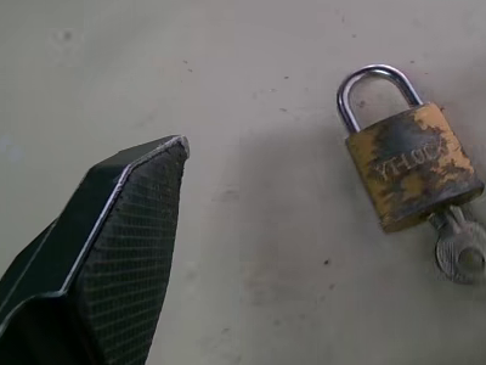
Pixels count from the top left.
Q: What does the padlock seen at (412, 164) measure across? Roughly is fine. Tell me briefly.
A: Close to 1 inch.
